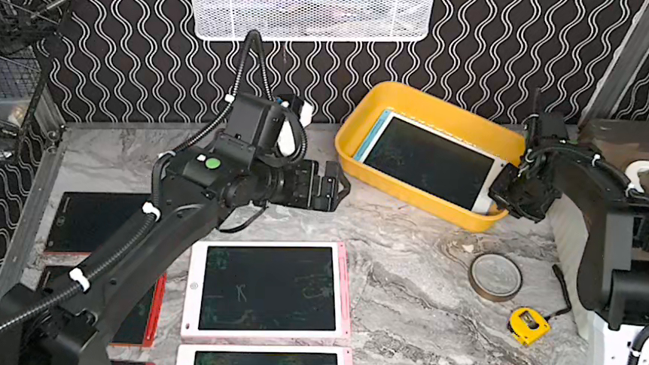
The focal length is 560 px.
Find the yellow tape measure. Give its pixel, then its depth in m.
(527, 325), 0.918 m
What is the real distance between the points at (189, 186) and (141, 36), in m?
0.63
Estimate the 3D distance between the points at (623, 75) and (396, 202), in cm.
52.3
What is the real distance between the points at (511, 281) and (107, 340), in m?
0.75
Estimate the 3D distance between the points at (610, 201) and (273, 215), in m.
0.59
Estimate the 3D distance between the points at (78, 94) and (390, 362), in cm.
83.9
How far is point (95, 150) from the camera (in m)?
1.19
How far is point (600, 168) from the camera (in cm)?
73.2
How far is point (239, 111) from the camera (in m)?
0.64
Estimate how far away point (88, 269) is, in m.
0.48
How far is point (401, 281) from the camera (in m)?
1.00
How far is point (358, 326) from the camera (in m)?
0.94
